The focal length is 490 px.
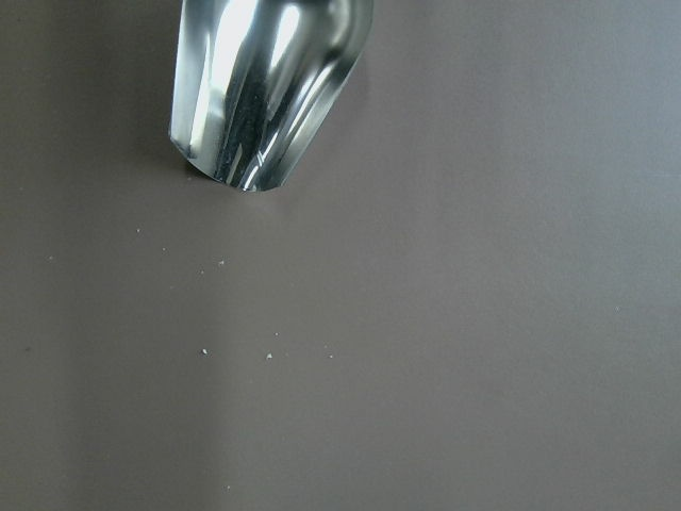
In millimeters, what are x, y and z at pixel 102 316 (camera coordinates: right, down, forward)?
(-144, 38, 296)

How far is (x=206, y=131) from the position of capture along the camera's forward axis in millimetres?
275

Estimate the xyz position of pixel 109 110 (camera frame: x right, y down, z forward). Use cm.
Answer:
(-13.6, -8.4, 28.8)

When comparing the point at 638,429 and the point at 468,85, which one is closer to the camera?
the point at 468,85

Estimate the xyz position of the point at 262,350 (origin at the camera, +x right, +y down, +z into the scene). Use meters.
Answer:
(-0.049, 0.059, 0.302)

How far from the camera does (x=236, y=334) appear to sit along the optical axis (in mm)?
301

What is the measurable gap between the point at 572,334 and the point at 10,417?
0.351 meters

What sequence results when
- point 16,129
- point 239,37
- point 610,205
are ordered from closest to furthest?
1. point 239,37
2. point 16,129
3. point 610,205

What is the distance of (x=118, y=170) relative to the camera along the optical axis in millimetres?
290

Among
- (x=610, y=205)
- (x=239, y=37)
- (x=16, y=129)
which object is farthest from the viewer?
(x=610, y=205)

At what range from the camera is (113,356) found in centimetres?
29.8

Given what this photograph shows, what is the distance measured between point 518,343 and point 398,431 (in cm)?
9.4

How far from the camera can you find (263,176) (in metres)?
0.283

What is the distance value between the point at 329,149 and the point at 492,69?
0.109 meters

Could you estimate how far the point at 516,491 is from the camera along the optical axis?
318mm

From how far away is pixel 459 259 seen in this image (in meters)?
0.304

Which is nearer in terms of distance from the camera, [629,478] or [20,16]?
[20,16]

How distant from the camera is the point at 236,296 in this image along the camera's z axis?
0.299 m

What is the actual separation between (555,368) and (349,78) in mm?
222

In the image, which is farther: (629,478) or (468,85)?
(629,478)

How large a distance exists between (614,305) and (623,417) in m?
0.075

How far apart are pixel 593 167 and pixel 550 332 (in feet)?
0.348

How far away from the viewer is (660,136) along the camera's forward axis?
0.305 meters
